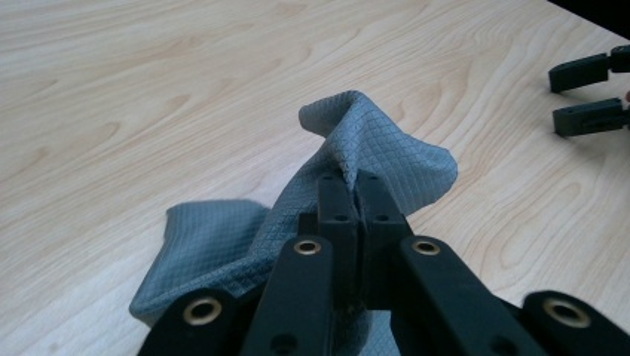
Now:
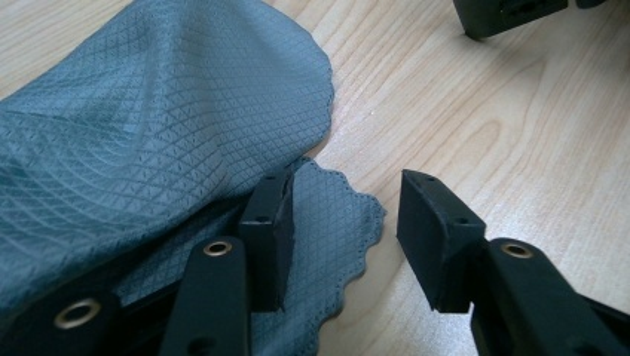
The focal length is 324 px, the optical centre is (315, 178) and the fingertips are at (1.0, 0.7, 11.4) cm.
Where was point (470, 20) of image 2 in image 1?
[561, 125]
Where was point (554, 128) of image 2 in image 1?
[613, 193]
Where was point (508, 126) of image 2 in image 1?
[585, 188]
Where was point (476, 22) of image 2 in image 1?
[565, 127]
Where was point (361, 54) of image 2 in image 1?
[495, 133]
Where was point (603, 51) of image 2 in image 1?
out of view
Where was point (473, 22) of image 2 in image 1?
[563, 127]
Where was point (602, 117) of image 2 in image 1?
out of view
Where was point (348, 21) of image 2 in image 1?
[485, 112]
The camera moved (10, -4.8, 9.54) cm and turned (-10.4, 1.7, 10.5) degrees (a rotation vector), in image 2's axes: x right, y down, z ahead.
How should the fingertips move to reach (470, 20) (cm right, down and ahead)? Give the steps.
Same point in image 1: (561, 125)
Lens distortion: small
Corrected for the turn = (561, 125) rotated by (10.4, -1.7, -10.5) degrees = (541, 18)
Disparity in x = 541 - 470 = 71 px
Pixels from centre = 541 - 315 = 226 px
Depth = (focal length × move right - pixels from centre × move ahead) / disparity = (324 × 10 - 226 × 9.54) / 71 = (3240 - 2156.04) / 71 = 1083.96 / 71 = 15.3 cm
Right of the camera ≈ 7.4 cm
Down from the camera ≈ -7.5 cm
Offset = (right, down, depth) - fingertips = (7.4, -7.5, 15.3) - (1.0, 0.7, 11.4) = (6.4, -8.2, 3.9) cm
Would closing now pinch that exact spot? no
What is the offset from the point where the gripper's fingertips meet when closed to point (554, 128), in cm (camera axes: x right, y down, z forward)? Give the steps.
Same point in image 1: (613, 193)
Lens distortion: small
Corrected for the turn = (613, 193) rotated by (10.4, -1.7, -10.5) degrees = (595, 81)
Disparity in y = 81 - 128 = -47 px
Pixels from centre = 81 - 178 = -97 px
Depth = (focal length × move down - pixels from centre × move ahead) / disparity = (324 × (-4.8) - (-97) × 9.54) / (-47) = (-1555.2 - (-925.38)) / (-47) = -629.82 / (-47) = 13.4 cm
Right of the camera = (x - centre x) × depth / focal length = (554 - 315) × 13.4 / 324 = 9.9 cm
Down from the camera = (y - centre y) × depth / focal length = (128 - 178) × 13.4 / 324 = -2.1 cm
Offset = (right, down, depth) - fingertips = (9.9, -2.1, 13.4) - (1.0, 0.7, 11.4) = (8.9, -2.8, 2.0) cm
Would closing now pinch that exact spot? no
